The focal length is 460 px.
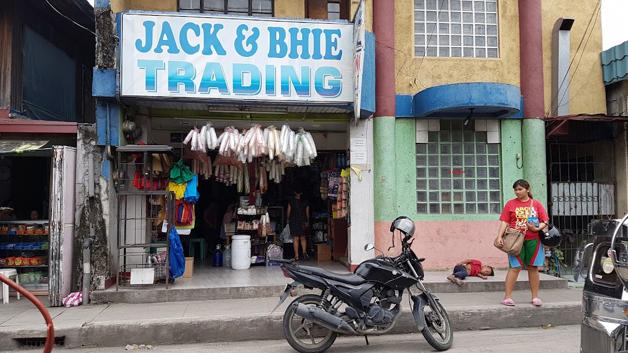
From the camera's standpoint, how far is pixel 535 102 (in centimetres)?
936

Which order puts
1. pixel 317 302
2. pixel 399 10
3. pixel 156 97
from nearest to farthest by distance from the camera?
pixel 317 302, pixel 156 97, pixel 399 10

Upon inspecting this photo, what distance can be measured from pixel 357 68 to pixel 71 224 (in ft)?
18.2

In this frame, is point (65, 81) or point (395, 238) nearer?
point (395, 238)

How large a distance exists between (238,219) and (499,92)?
19.9 ft

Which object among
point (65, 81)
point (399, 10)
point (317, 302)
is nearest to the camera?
point (317, 302)

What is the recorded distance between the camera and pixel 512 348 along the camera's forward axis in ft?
19.0

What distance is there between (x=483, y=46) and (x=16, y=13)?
9483 mm

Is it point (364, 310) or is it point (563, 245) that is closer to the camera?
point (364, 310)

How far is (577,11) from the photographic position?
973 cm

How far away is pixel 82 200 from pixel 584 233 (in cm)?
986

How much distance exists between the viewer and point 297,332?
5.50 metres

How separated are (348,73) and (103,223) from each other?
16.6ft

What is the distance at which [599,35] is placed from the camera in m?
9.80

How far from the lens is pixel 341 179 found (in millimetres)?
9555

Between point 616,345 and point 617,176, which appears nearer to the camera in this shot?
point 616,345

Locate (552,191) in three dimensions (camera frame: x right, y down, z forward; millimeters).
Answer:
(4882, 316, 9469)

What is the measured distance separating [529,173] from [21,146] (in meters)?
9.36

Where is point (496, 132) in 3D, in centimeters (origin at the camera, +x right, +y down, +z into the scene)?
(376, -91, 949)

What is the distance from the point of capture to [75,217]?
7828mm

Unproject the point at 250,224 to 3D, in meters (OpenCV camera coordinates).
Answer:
(-1.42, 1.07, 10.27)

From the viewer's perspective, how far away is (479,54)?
9.59m

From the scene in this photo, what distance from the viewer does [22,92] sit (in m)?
9.30
